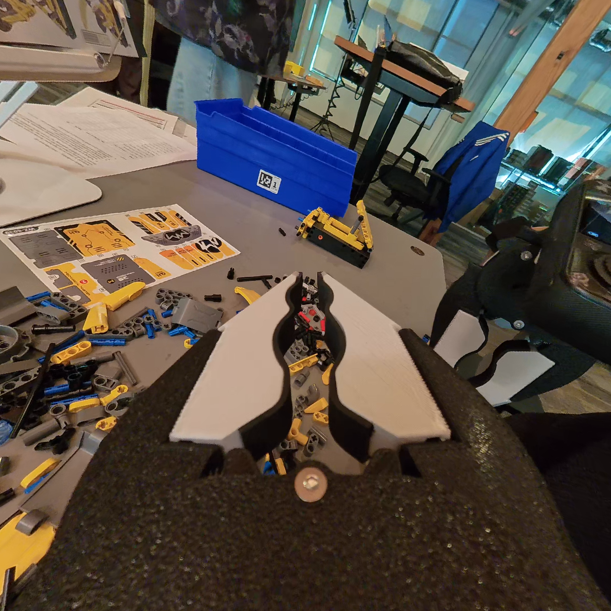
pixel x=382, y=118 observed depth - 153.4 cm
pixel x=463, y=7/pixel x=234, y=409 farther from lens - pixel x=463, y=7
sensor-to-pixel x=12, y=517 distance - 14.6 cm
